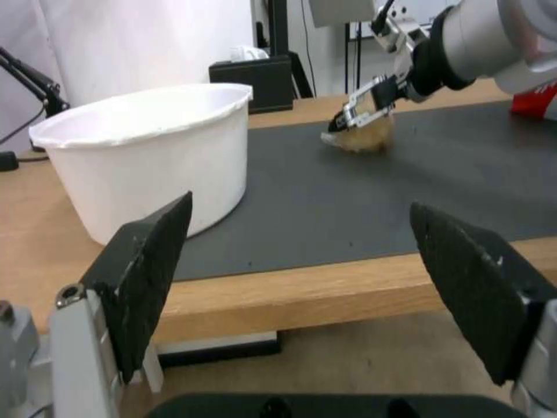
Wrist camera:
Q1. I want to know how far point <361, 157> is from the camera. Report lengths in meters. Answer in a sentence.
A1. Looking through the camera, point <361, 157> is about 0.415 m away.

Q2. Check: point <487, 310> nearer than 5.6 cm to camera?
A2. no

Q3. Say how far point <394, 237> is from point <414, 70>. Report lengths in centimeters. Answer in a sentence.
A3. A straight line from point <394, 237> to point <414, 70> would be 18.4 cm long.

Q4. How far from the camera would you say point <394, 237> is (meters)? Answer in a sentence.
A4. Point <394, 237> sits 0.261 m from the camera.

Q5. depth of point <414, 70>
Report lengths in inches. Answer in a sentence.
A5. The camera sees point <414, 70> at a depth of 13.8 in.

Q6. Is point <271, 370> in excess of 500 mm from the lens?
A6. yes

